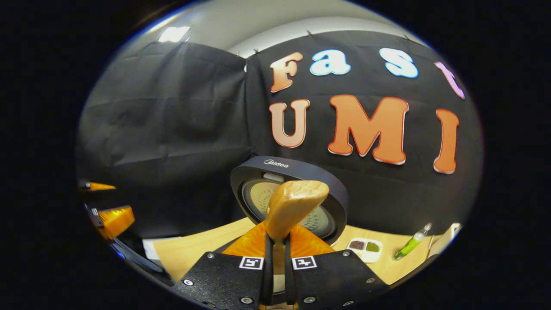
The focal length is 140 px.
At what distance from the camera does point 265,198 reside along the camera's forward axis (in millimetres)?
222

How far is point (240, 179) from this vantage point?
0.200m

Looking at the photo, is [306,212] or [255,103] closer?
[306,212]

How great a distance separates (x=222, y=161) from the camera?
37.22 inches

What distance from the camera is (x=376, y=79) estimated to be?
1.266 feet

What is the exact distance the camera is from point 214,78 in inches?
30.69

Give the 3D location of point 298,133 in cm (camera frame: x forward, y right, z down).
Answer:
(71.5, 11.3, -14.4)

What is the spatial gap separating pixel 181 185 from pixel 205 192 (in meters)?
0.202

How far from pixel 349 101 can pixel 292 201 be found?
61.3cm

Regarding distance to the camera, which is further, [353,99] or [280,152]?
[280,152]

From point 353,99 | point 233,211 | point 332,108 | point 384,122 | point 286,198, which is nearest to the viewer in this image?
point 286,198

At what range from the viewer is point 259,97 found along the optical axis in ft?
2.708

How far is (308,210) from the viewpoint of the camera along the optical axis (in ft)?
0.269

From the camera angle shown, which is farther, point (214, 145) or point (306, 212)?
point (214, 145)

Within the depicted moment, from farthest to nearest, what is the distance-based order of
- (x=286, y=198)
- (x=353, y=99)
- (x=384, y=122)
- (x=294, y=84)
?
(x=294, y=84)
(x=353, y=99)
(x=384, y=122)
(x=286, y=198)

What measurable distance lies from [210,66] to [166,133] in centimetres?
65.0

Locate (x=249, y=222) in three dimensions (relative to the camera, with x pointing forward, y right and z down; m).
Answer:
(0.577, -0.133, 0.352)

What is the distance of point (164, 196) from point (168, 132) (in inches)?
18.77

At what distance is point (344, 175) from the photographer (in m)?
0.585

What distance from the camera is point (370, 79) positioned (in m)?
0.401

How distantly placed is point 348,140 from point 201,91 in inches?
39.26

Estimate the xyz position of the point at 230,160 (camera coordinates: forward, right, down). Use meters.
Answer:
(0.988, -0.348, 0.024)

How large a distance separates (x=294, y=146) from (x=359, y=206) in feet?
1.644
